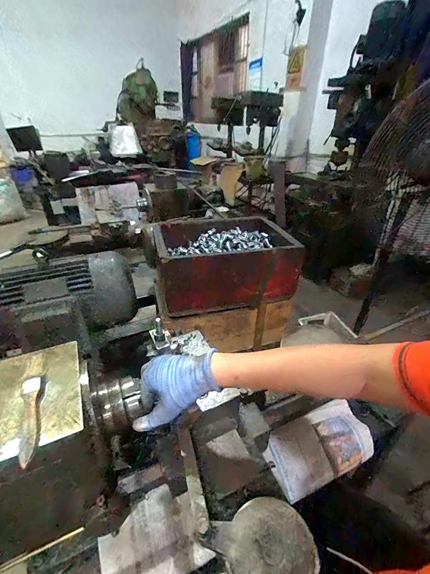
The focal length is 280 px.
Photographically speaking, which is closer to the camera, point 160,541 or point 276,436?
point 160,541

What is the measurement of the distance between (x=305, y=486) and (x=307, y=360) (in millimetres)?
318

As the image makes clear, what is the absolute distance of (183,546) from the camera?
1.461 feet

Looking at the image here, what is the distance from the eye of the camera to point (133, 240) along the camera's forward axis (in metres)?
1.278

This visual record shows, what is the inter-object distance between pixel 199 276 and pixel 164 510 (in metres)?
0.447

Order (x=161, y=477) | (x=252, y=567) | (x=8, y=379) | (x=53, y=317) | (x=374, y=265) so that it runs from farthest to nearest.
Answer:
(x=374, y=265)
(x=53, y=317)
(x=161, y=477)
(x=8, y=379)
(x=252, y=567)

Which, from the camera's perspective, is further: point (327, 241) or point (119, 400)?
point (327, 241)

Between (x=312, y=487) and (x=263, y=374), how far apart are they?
1.052 ft

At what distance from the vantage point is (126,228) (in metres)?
1.228

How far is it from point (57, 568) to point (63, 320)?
0.393 m

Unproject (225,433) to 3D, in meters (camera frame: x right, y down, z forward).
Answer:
(0.017, 0.234, 0.441)

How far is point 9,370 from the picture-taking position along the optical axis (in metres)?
0.370

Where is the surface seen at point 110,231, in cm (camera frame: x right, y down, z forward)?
(-46.1, -24.4, 121.4)

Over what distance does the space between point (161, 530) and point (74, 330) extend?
38.9 cm

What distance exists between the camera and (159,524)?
1.480 feet

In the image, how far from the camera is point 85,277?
641 millimetres

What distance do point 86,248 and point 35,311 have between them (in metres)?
0.734

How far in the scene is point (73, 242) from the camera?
118.6 cm

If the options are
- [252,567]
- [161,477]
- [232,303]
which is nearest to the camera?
[252,567]

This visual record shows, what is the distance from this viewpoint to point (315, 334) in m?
0.657

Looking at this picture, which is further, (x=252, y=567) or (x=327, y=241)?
(x=327, y=241)

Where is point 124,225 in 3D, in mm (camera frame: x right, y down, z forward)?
(-398, -270, 1220)

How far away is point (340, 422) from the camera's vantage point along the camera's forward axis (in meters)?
0.592
